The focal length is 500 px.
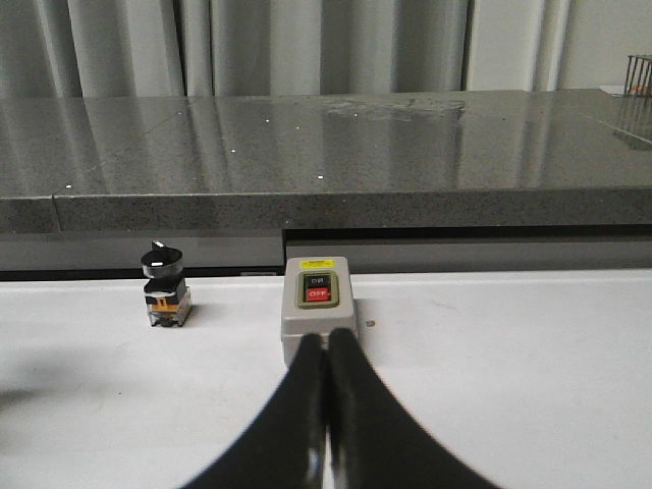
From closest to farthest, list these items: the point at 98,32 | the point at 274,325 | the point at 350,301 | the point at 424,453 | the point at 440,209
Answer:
1. the point at 424,453
2. the point at 350,301
3. the point at 274,325
4. the point at 440,209
5. the point at 98,32

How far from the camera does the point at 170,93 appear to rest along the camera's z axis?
3.411 ft

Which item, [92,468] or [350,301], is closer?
[92,468]

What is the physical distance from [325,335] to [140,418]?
0.474 feet

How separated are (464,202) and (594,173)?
0.530ft

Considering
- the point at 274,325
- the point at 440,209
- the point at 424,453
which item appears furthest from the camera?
the point at 440,209

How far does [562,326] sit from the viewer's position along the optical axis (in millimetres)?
457

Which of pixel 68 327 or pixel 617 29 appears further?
pixel 617 29

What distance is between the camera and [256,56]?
1062mm

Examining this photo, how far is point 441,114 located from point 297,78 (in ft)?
1.15

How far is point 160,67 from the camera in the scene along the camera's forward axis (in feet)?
3.34

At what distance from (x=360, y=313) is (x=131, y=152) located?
1.258ft

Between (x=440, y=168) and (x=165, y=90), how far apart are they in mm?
688

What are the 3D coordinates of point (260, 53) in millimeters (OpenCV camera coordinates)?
(-132, -378, 1064)

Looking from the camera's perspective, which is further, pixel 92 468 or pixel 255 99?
pixel 255 99

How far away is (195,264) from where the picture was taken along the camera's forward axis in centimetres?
55.2

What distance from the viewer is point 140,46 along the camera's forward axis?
3.315ft

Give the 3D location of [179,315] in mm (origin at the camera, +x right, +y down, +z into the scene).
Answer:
(-130, 75, 457)

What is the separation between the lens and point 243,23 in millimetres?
1015

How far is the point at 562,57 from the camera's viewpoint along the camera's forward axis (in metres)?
1.06

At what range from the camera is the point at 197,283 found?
535mm

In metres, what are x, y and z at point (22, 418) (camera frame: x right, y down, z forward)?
(-0.214, 0.133, 0.361)
